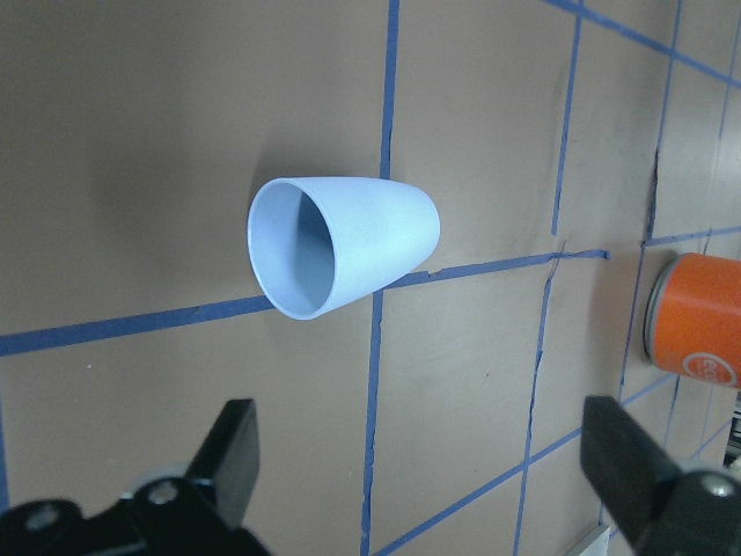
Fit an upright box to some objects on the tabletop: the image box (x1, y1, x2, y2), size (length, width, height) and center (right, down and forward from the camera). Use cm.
- light blue plastic cup: [247, 177, 440, 320]; [11.6, 7.7, 7.7]; [-1.0, -3.2, 32.9] cm

